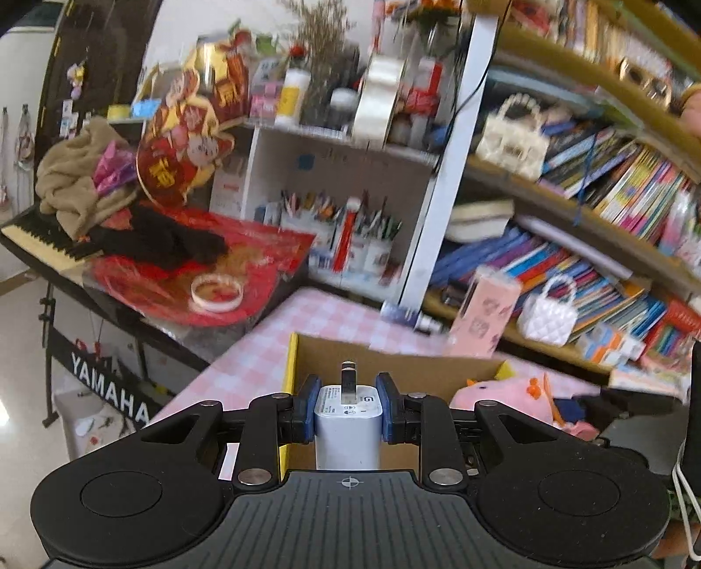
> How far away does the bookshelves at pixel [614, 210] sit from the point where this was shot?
50 cm
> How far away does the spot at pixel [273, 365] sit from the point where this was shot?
41 cm
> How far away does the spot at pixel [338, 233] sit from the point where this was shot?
76 cm
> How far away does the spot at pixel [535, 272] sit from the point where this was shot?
59 cm
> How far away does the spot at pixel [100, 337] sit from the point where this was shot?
94 cm
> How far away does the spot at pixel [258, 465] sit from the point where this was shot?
6 cm
